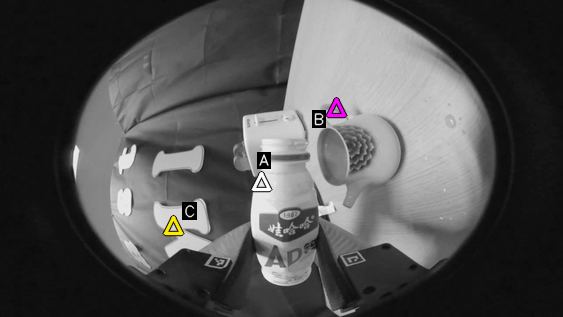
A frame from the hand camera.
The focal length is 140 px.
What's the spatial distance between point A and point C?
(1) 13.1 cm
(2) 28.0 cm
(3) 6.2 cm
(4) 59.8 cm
4
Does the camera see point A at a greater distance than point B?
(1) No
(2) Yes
1
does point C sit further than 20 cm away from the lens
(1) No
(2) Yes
2
